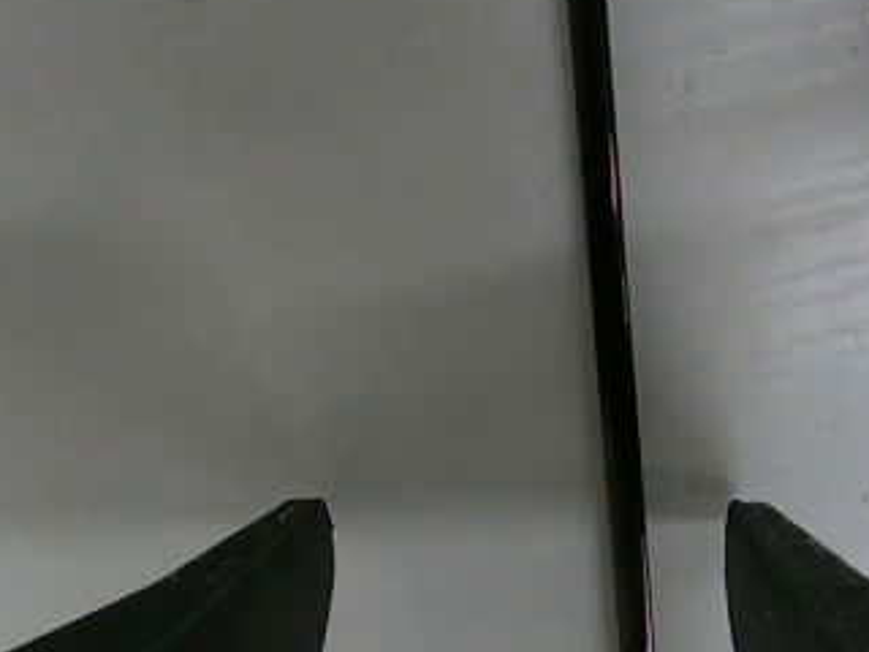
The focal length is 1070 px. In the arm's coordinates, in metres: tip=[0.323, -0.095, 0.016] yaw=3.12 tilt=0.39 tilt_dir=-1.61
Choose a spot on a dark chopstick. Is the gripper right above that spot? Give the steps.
Dark chopstick: pixel (593, 156)
Going straight down, the gripper lands at: (520, 509)
Error right in the image ≈ 0.010 m
Error up in the image ≈ 0.051 m
Image right, in the arm's axes = (cos(yaw), sin(yaw)) = (cos(3.12), sin(3.12)) = (-1.000, 0.022)
Image up, in the arm's axes = (-sin(yaw), cos(yaw)) = (-0.022, -1.000)
Move = error right * image right + error up * image up = 0.010 * (-1.000, 0.022) + 0.051 * (-0.022, -1.000) = (-0.011, -0.051) m
Target = tip + move = (0.323, -0.095) + (-0.011, -0.051) = (0.312, -0.146) m
Length of the move = sqrt((-0.011)^2 + (-0.051)^2) = 0.052 m
Lined up (within 0.02 m)? 0.052 >= 0.02, so no
